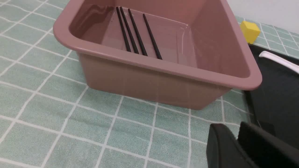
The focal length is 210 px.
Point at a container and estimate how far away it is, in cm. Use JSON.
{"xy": [149, 63], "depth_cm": 19.8}
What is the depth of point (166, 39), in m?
0.394
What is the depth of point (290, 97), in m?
0.369
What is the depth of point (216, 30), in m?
0.344
